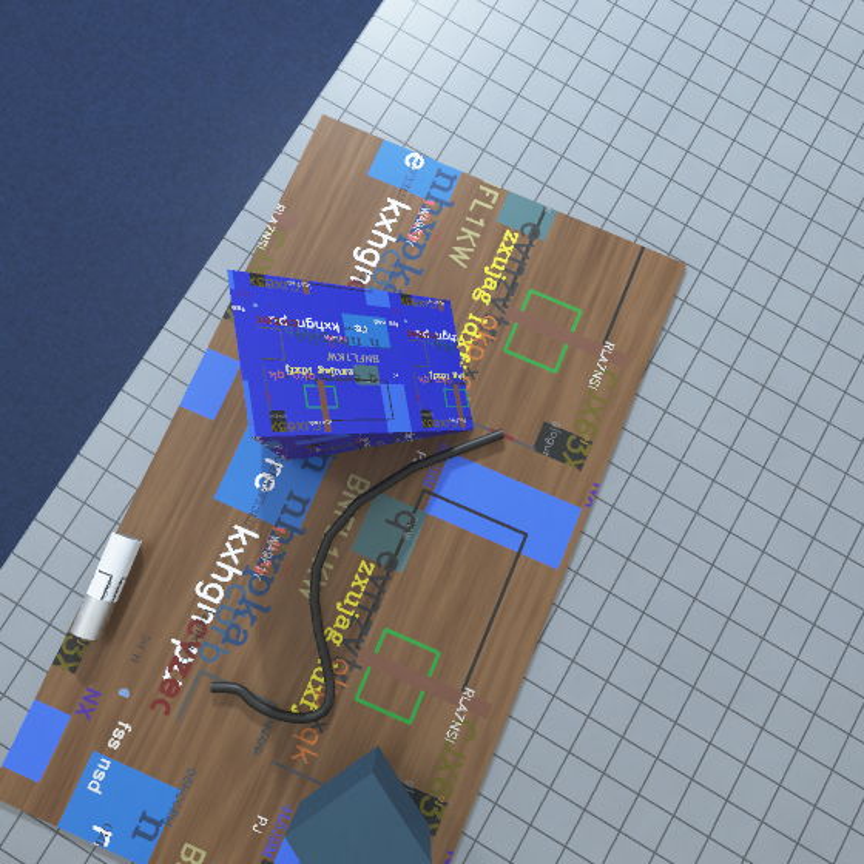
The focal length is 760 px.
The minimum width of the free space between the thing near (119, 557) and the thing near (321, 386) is 80 mm.
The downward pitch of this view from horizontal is 81 degrees.
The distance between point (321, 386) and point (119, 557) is 133 mm.
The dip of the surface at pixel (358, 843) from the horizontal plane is 0 degrees.
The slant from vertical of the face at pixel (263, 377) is 48 degrees.
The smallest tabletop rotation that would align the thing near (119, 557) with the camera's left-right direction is 70 degrees.
